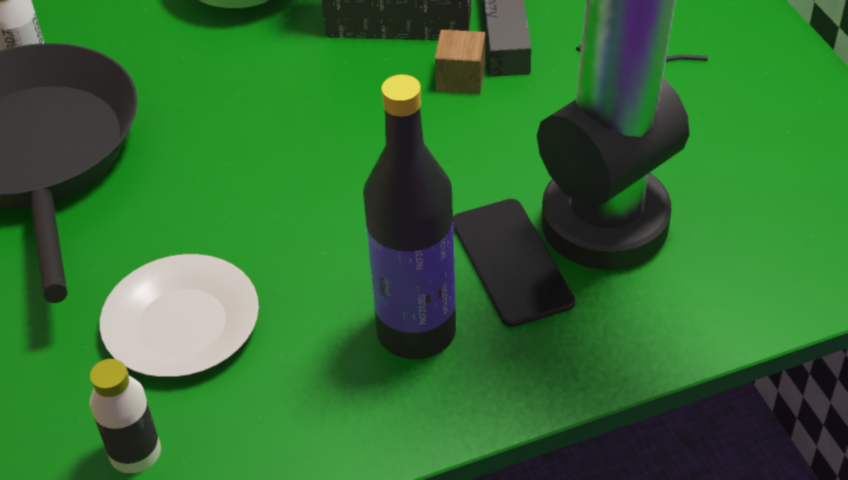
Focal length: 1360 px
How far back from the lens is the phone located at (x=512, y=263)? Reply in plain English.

In camera coordinates, the phone located at (x=512, y=263) has a depth of 1.34 m.

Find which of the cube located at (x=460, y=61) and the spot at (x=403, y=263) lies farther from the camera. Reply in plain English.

From the camera's viewpoint, the farther of the cube located at (x=460, y=61) and the spot at (x=403, y=263) is the cube located at (x=460, y=61).

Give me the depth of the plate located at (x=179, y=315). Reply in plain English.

The plate located at (x=179, y=315) lies at roughly 1.31 m from the camera.

